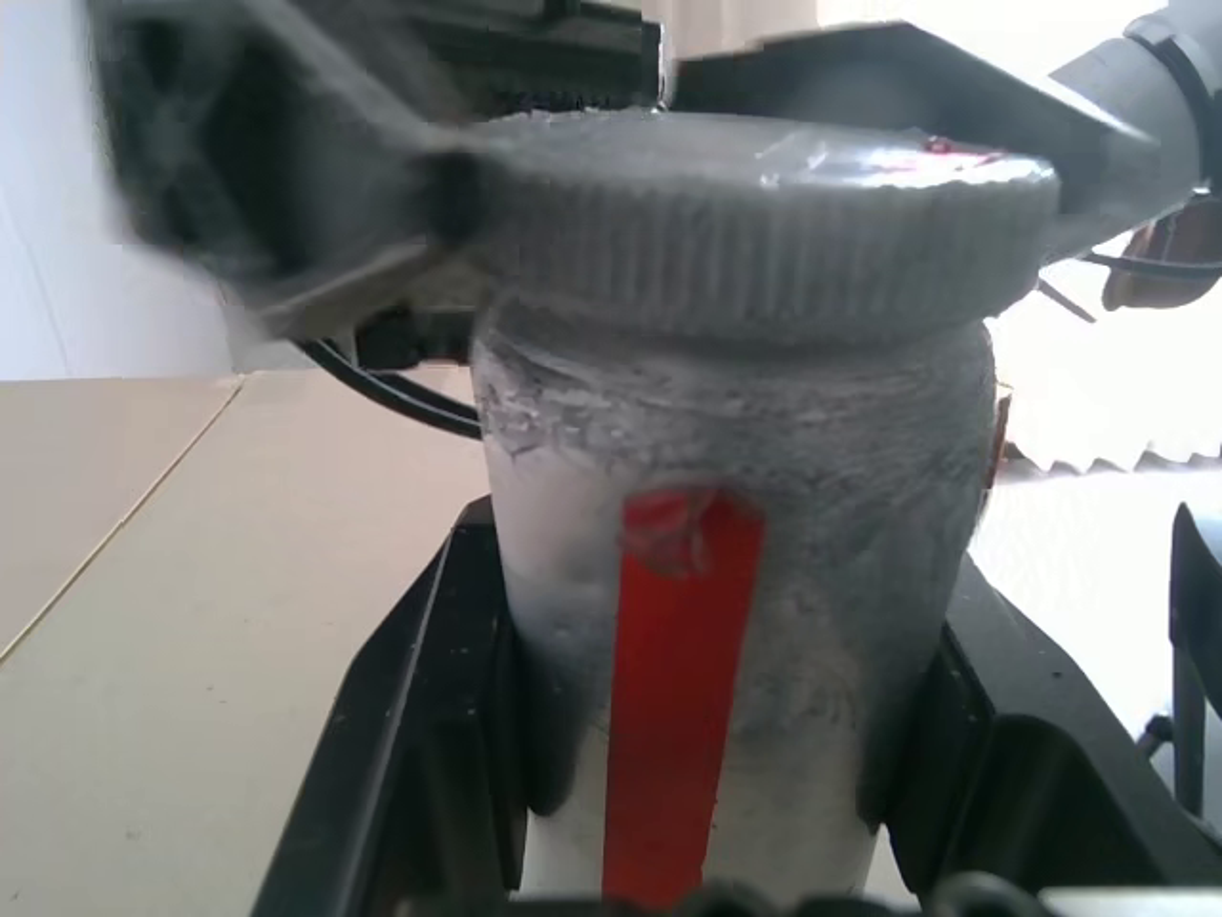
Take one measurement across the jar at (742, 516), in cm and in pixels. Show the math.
True size ≈ 3.9 cm
Opposite edges: (493, 490), (967, 541)
Size in pixels = sqrt((967 - 493)^2 + (541 - 490)^2) = 477 px
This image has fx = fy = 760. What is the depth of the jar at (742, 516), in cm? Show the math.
Distance from the camera = focal length * true size / size in pixels = 760 * 3.9 / 477 = 6.2 cm
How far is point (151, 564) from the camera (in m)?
0.397
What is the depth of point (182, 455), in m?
0.521
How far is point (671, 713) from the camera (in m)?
0.059
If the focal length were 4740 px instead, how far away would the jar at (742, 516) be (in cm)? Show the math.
Distance from the camera = focal length * true size / size in pixels = 4740 * 3.9 / 477 = 38.8 cm
